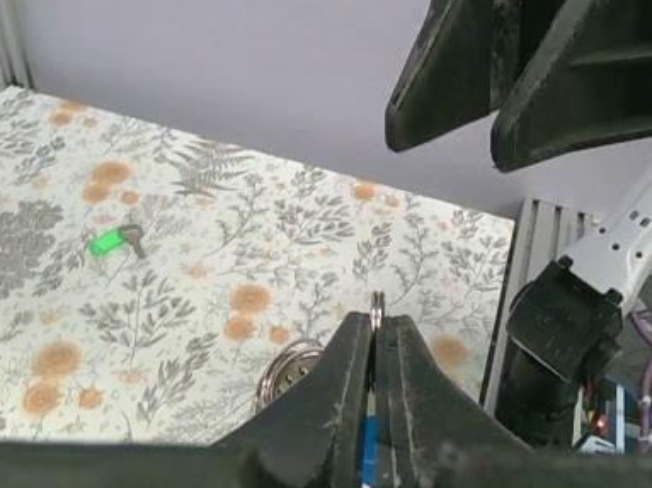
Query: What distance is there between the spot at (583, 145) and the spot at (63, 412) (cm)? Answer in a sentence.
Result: In the real scene, the spot at (583, 145) and the spot at (63, 412) are separated by 50.8cm, point to point.
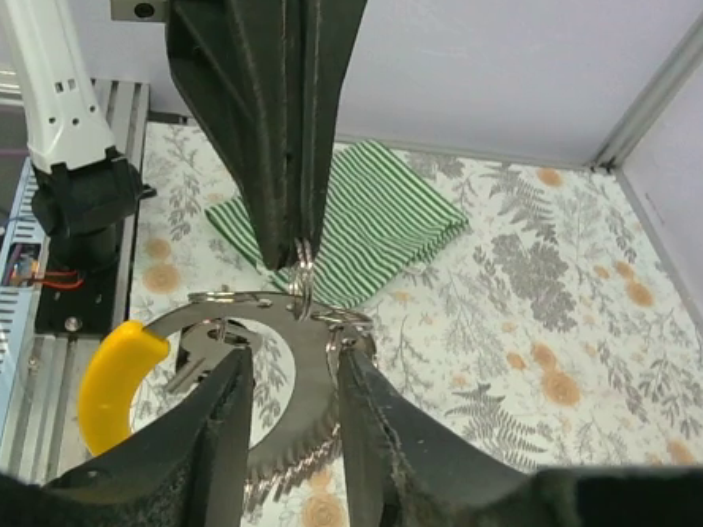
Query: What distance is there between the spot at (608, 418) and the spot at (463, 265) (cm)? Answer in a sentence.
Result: In the real scene, the spot at (608, 418) and the spot at (463, 265) are separated by 23.6cm, point to point.
